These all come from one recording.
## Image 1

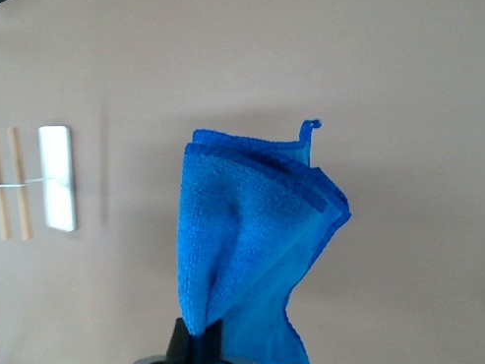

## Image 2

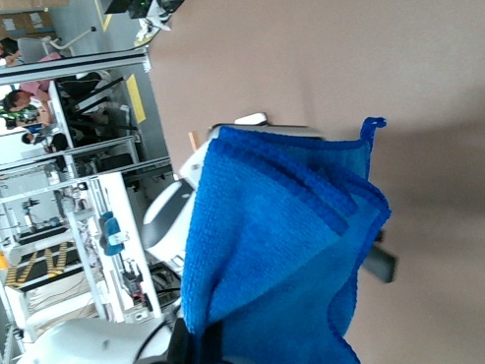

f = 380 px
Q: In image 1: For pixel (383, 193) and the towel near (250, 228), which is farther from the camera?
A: Pixel (383, 193).
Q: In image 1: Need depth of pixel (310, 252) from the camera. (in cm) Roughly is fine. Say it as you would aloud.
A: Fifteen centimetres.
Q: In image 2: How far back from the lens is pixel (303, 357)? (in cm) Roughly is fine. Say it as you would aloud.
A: Seventeen centimetres.
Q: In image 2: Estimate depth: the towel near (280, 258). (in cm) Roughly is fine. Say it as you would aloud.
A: Fifteen centimetres.
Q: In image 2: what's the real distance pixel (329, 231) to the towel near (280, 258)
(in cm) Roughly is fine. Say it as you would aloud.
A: Two centimetres.
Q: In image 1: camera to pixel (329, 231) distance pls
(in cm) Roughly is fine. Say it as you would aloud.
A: Fifteen centimetres.
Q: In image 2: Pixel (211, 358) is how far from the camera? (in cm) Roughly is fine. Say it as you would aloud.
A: Twelve centimetres.
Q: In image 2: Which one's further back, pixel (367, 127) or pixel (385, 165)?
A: Pixel (385, 165).
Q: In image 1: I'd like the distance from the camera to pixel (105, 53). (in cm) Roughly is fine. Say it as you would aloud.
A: Seventy-two centimetres.
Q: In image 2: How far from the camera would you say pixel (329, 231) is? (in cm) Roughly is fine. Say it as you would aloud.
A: Fifteen centimetres.
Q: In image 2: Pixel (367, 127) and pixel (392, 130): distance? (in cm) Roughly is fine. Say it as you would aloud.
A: Twenty-nine centimetres.
